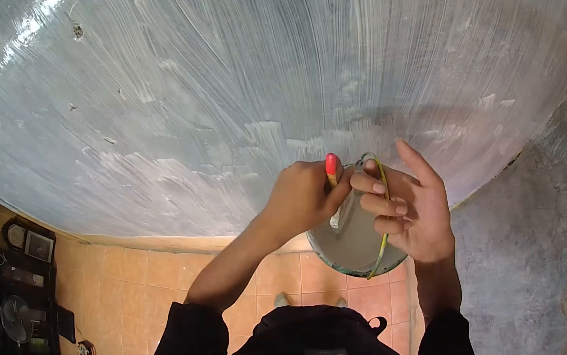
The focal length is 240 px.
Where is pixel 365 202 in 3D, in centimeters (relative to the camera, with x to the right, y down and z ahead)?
(8.5, 2.6, 23.3)

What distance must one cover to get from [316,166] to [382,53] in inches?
7.47

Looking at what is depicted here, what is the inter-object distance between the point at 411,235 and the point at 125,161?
2.007 ft

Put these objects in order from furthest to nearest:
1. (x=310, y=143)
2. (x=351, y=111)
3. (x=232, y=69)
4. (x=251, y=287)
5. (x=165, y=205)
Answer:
(x=251, y=287) > (x=165, y=205) > (x=310, y=143) > (x=351, y=111) > (x=232, y=69)

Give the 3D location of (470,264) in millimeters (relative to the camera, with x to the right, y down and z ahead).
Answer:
(807, 360, 715)

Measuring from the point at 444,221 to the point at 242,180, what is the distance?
0.493 m

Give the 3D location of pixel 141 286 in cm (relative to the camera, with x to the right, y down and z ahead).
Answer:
(-108.9, 83.1, 142.3)

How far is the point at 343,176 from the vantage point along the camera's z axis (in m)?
0.284

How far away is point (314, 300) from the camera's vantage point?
1.348 m

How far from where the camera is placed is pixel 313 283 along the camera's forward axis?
4.615 ft

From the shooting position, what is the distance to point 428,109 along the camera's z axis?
369mm

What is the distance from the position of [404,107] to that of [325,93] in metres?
0.152

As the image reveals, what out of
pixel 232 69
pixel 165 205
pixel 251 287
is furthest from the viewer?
pixel 251 287

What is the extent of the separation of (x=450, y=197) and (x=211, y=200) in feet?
2.988

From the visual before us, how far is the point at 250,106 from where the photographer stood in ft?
1.224

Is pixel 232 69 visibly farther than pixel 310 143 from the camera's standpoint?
No

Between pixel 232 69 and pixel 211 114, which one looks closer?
pixel 232 69

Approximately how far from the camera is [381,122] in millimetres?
413

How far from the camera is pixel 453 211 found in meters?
0.850

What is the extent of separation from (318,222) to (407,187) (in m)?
0.114

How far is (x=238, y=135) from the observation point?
44.5cm

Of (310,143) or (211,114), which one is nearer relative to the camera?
(211,114)

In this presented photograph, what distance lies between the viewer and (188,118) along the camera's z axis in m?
0.389
